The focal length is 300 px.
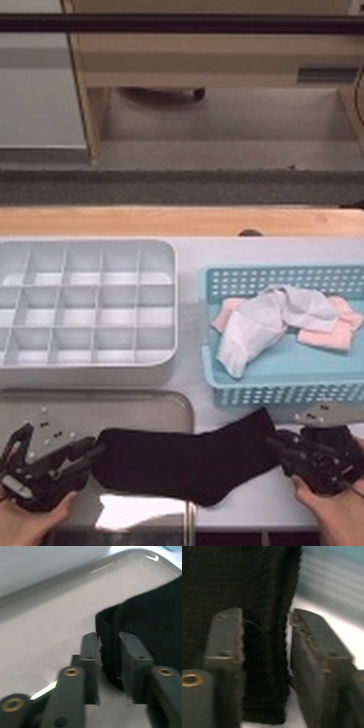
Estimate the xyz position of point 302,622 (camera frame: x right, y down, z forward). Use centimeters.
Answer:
(0.9, -0.5, 9.2)

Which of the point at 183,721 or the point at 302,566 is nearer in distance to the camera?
the point at 183,721

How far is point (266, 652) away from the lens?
0.094m

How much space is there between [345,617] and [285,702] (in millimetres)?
50

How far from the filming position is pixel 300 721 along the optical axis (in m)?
0.104

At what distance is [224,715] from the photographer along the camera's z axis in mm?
75

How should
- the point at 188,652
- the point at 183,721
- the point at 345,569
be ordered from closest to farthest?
1. the point at 183,721
2. the point at 188,652
3. the point at 345,569

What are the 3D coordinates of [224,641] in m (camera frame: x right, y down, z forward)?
(-0.013, 0.001, 0.078)

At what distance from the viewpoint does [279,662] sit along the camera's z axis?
0.096 metres

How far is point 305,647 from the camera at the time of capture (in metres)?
0.084

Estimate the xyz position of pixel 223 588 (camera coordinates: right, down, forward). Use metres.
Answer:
(-0.019, -0.018, 0.108)

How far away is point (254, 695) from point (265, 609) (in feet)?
0.093

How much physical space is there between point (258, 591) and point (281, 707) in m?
0.039

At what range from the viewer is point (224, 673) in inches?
2.84

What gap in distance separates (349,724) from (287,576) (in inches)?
2.10

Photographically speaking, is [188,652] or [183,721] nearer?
[183,721]

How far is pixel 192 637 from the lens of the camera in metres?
0.099

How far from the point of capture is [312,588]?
0.435 ft

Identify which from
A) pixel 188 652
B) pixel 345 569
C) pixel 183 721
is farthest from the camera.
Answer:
pixel 345 569

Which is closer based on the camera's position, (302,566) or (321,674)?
(321,674)

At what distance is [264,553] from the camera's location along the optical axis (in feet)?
0.354
